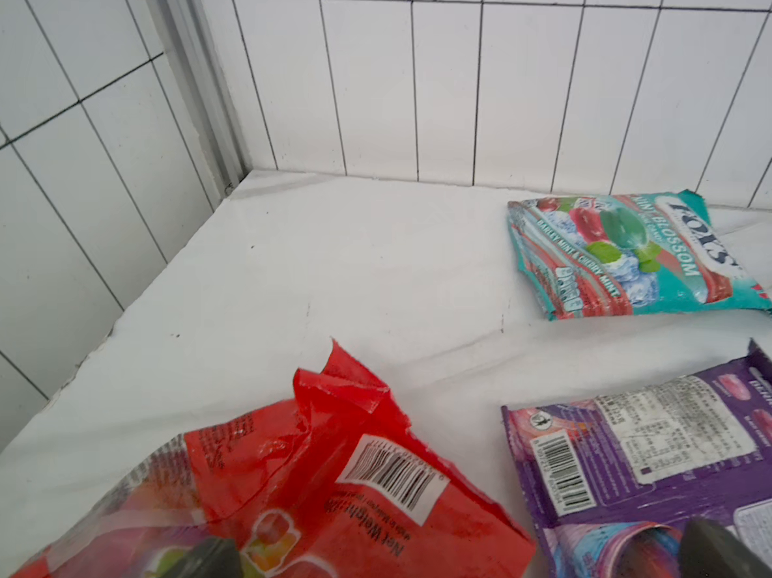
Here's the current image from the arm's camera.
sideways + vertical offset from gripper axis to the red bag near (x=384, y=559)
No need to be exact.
Left by 17 millimeters / down by 50 millimeters.
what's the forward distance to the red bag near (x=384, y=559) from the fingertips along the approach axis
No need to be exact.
33 millimeters.
